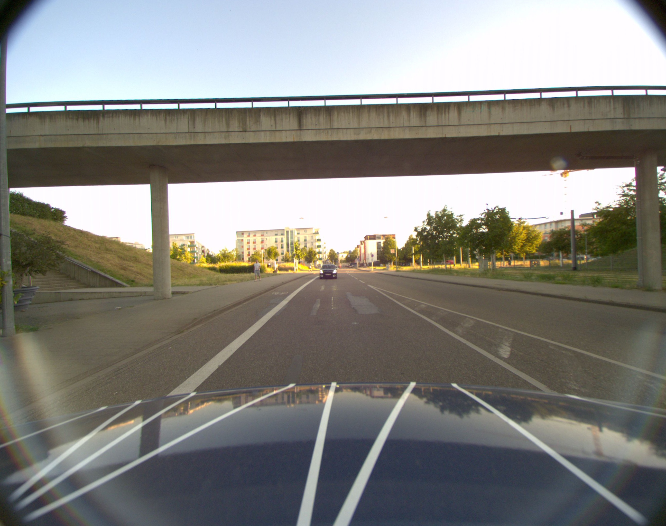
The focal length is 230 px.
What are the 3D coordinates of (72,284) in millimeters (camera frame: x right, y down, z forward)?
(-15560, 1138, 13873)

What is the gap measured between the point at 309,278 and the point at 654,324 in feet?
69.0

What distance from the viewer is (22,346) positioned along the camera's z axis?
4697 millimetres

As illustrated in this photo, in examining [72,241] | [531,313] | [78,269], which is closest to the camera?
[531,313]

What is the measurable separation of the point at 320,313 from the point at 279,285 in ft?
29.1

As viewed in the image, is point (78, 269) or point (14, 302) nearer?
point (14, 302)

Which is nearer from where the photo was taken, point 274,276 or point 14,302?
point 14,302

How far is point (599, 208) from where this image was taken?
77.9 ft

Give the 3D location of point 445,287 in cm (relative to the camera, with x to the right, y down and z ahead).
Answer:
(700, 136, 1479)

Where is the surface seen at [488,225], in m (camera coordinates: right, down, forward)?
(13.04, -3.37, 19.81)

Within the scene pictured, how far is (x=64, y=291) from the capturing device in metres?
12.9

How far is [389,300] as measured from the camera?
9.96 meters

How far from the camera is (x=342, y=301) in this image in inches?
384

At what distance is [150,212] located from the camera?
9.49m

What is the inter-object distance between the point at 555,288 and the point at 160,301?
1847cm

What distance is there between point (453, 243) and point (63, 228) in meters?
36.1

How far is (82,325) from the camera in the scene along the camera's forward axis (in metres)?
6.23

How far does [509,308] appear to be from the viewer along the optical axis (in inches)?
315

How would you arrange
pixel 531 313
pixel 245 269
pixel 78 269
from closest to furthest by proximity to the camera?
pixel 531 313
pixel 78 269
pixel 245 269

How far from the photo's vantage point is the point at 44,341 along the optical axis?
199 inches

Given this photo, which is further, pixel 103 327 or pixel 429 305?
pixel 429 305

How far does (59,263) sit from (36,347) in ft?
22.3

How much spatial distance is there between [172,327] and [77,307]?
724 centimetres
